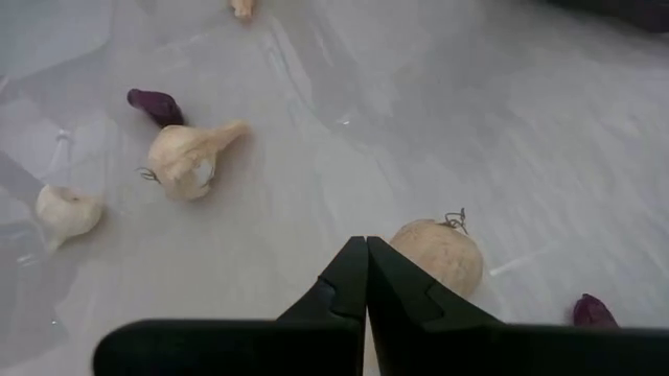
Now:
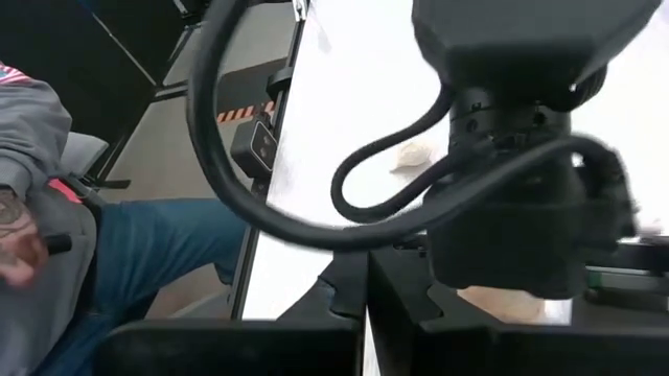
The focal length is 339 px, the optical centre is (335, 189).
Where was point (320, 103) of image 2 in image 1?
out of view
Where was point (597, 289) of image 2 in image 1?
moved
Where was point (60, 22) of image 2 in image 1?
out of view
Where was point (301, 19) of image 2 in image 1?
out of view
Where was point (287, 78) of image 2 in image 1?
out of view
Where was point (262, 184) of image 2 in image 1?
out of view
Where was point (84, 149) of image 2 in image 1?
out of view
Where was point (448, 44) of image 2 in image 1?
moved
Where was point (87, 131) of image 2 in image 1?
out of view
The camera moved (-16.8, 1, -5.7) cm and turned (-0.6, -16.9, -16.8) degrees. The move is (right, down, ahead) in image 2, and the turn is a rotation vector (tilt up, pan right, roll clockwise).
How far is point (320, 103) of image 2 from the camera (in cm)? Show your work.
Match in image 1: out of view, so can't triangulate
Depth ≈ 41.2 cm
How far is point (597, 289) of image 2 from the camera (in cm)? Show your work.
Match in image 1: it moved, so can't triangulate
Depth ≈ 14.8 cm
